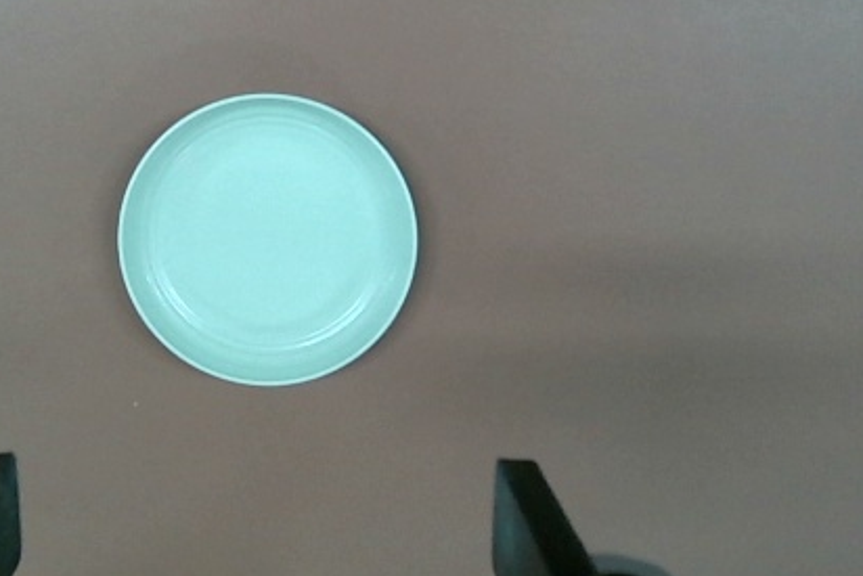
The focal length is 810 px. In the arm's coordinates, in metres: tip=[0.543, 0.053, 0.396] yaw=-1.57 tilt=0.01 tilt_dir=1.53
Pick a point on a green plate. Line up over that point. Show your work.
Green plate: pixel (267, 235)
Going straight down, the gripper lands at: (304, 202)
Error right in the picture: about -0.026 m
Error up in the picture: about -0.023 m
Picture right, in the arm's axes = (cos(yaw), sin(yaw)) = (cos(-1.57), sin(-1.57)) = (0.001, -1.000)
Picture up, in the arm's axes = (-sin(yaw), cos(yaw)) = (1.000, 0.001)
Move = error right * picture right + error up * picture up = -0.026 * (0.001, -1.000) + (-0.023) * (1.000, 0.001) = (-0.023, 0.026) m
New position = tip + move = (0.543, 0.053) + (-0.023, 0.026) = (0.520, 0.079) m
Distance to move = sqrt((-0.023)^2 + 0.026^2) = 0.035 m
Already lined up (within 0.02 m)? 0.035 >= 0.02, so no
